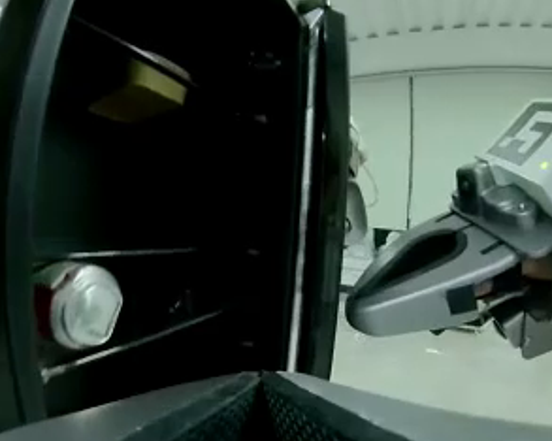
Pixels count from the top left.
the point at column 502, row 63 distance from lens - 2.37 m
range to the point at column 330, row 44 - 0.43 m
the point at column 458, row 70 ↔ the point at column 453, row 146 distance - 0.87 m
the point at column 372, row 217 camera distance - 3.32 m
the point at column 453, row 146 depth from viewpoint - 2.86 m
viewer distance to the point at column 355, row 72 - 3.10 m
the point at column 424, row 87 distance to camera - 2.94 m
